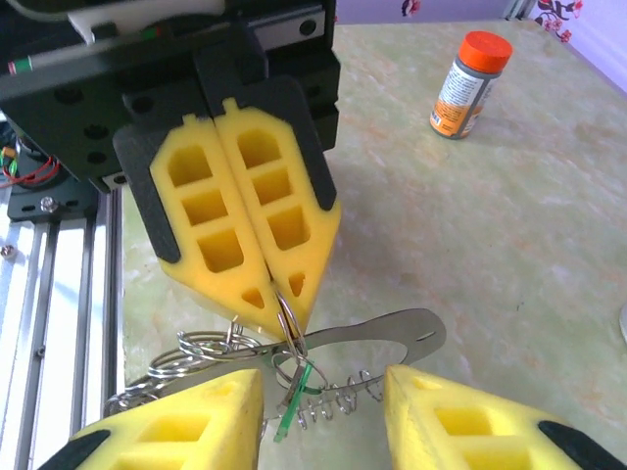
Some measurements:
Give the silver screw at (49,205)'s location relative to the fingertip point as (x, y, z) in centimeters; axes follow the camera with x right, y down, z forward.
(-23.7, -6.3, 24.1)
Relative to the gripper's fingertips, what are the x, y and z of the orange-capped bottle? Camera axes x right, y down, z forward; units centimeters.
(16.8, -21.9, 28.8)
